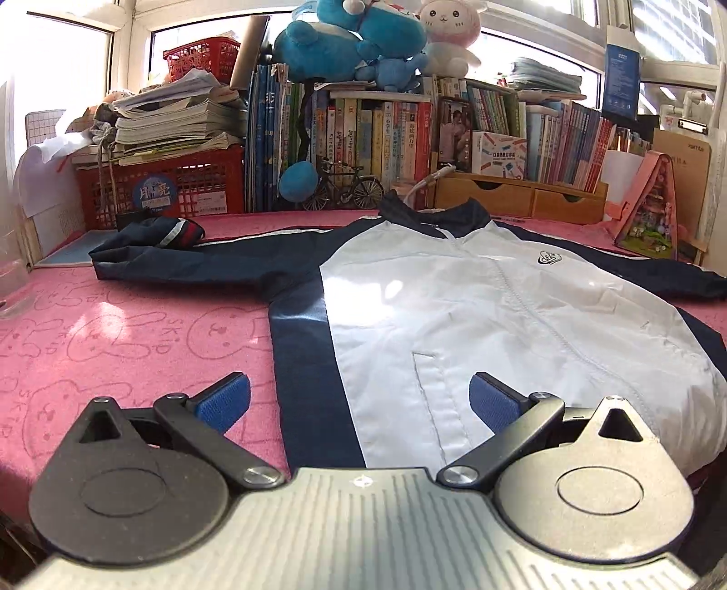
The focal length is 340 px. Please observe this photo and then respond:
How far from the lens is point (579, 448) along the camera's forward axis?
6.0 cm

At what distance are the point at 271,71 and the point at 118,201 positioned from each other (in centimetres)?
39.1

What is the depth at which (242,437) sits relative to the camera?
178 mm

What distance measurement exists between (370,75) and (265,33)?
0.226 m

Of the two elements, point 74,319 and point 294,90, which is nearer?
point 74,319

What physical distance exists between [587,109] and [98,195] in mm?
1143

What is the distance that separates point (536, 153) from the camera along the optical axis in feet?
2.188

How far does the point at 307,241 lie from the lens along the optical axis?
0.448m

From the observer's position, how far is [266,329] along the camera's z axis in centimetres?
27.8

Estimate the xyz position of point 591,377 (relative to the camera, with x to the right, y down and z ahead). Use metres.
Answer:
(0.175, 0.064, 0.211)

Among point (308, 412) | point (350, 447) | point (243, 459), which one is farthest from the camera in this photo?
point (308, 412)

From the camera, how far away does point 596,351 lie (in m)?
0.245

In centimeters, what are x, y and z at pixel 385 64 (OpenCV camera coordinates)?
(4.7, -45.9, 56.6)

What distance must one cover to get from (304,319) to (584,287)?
0.307 m

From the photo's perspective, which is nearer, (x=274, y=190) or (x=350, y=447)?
(x=350, y=447)

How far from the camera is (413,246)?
0.448 metres

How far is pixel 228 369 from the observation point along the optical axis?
0.229 metres

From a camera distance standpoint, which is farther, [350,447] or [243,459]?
[350,447]

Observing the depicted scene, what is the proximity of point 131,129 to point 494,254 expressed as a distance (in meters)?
0.646

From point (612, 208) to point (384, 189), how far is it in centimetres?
53.4

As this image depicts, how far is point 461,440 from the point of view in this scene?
16.4cm

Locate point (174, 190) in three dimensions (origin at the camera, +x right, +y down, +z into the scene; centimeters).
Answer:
(-35.6, -19.6, 55.4)

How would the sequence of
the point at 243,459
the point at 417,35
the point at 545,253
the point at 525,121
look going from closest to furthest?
the point at 243,459 → the point at 545,253 → the point at 417,35 → the point at 525,121
